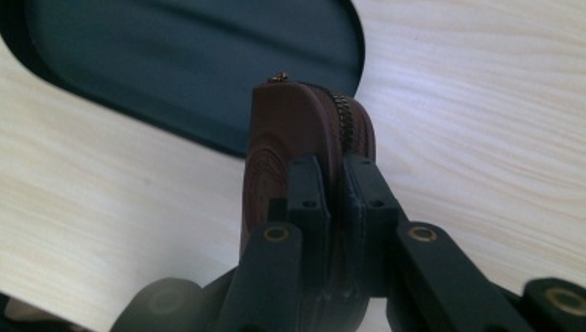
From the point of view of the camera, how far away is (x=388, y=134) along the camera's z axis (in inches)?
10.40

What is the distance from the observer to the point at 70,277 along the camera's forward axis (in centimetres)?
30.5

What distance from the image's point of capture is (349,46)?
10.07 inches

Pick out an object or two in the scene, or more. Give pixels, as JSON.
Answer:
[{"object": "brown pouch", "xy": [282, 139]}]

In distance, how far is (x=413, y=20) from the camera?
0.253 metres

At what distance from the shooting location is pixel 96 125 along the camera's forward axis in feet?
0.942

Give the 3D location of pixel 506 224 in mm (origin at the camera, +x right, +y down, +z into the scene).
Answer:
(172, 47, 263)

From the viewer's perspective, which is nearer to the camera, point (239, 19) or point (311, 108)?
point (311, 108)

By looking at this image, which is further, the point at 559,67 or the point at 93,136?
the point at 93,136

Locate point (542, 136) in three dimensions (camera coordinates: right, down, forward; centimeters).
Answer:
(19.5, -2.3, 25.2)

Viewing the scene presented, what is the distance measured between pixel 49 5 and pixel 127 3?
0.069 meters

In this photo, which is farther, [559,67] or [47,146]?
[47,146]

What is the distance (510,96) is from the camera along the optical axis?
25.1 centimetres

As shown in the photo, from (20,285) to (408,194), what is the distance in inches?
14.17

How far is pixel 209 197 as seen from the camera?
0.929 feet

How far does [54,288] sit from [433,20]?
402 millimetres

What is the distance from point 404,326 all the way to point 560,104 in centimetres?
26.9

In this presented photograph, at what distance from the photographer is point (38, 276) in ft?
1.011
